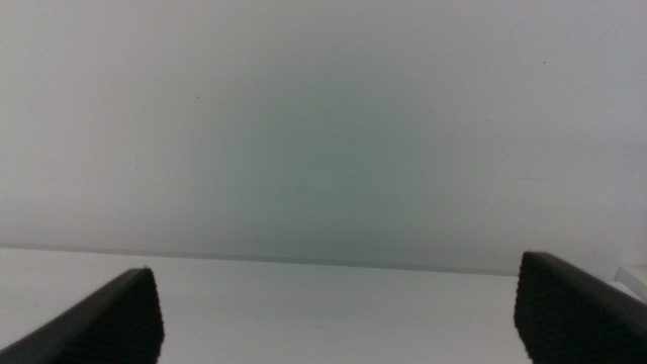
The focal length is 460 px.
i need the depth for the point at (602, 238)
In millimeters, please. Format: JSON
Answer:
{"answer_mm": 693}
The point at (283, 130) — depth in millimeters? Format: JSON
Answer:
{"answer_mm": 656}
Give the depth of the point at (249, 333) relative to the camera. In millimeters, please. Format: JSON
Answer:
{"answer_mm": 481}
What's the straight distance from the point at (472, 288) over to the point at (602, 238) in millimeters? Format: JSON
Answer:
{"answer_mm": 246}
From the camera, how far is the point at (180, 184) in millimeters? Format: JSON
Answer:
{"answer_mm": 680}
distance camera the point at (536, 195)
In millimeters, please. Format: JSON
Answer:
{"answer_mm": 677}
